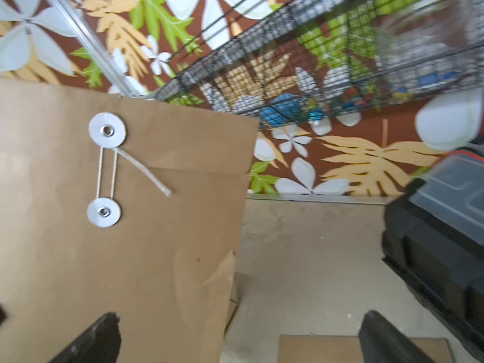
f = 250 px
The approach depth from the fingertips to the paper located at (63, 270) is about 3.5 inches.
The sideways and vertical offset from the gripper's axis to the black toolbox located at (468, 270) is 8.0 inches right and 2.8 inches down.
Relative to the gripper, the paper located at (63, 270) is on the left.
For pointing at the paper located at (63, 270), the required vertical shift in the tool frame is down.
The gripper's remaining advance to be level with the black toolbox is 4.0 inches.
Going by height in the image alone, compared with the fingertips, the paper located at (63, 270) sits higher.
